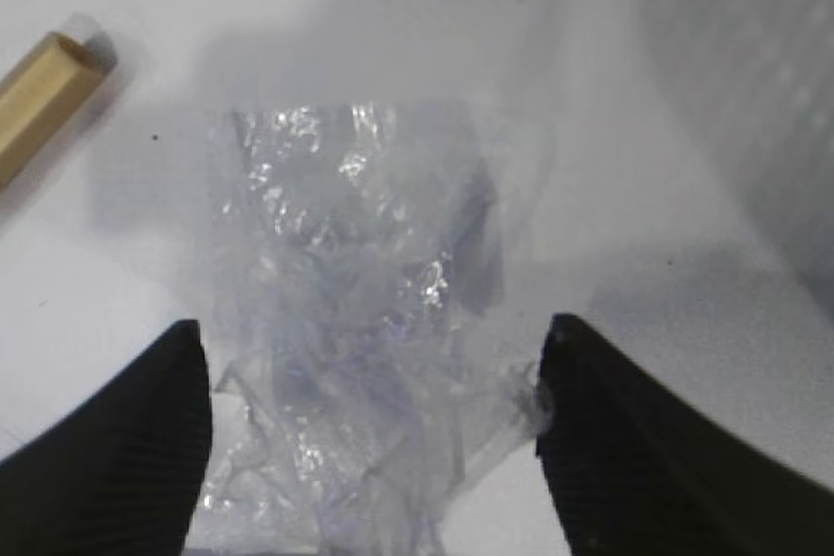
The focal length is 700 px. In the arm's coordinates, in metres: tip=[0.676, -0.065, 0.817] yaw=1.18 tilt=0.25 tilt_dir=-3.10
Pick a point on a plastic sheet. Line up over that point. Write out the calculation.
Plastic sheet: at (365, 396)
Spot straight below the gripper: (377, 296)
Gap right in the image ≈ -0.002 m
Gap up in the image ≈ -0.021 m
Image right, in the arm's axes = (cos(yaw), sin(yaw)) = (cos(1.18), sin(1.18)) = (0.381, 0.925)
Image up, in the arm's axes = (-sin(yaw), cos(yaw)) = (-0.925, 0.381)
Move = gap right × image right + gap up × image up = -0.002 × (0.381, 0.925) + (-0.021) × (-0.925, 0.381) = (0.019, -0.010) m
Target = tip + move = (0.676, -0.065) + (0.019, -0.010) = (0.695, -0.075) m
Length of the move = √(0.019² + (-0.010)²) = 0.021 m
Already lined up (within 0.02 m)? 0.021 ≥ 0.02, so no
